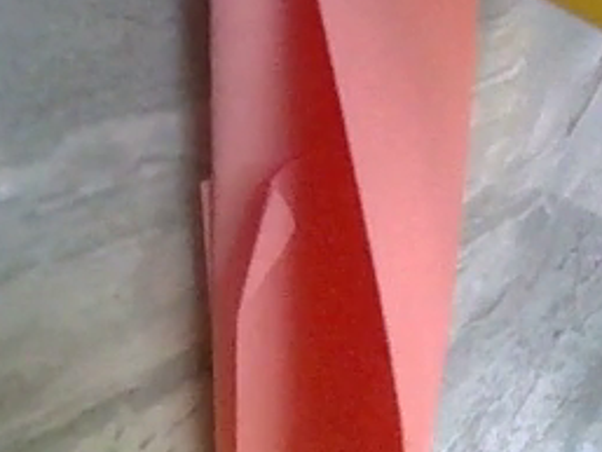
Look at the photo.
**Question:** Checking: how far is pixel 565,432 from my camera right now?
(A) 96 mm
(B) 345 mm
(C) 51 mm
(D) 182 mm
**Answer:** (D)

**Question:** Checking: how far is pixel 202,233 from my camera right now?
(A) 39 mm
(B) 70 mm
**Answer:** (B)

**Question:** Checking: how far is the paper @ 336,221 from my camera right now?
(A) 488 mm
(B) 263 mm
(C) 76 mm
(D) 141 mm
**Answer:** (C)

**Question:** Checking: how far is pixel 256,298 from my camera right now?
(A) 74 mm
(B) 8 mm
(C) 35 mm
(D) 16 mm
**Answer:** (A)

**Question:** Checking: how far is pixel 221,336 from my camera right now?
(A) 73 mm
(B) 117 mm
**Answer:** (A)

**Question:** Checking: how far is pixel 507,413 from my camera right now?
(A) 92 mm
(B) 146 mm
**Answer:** (B)

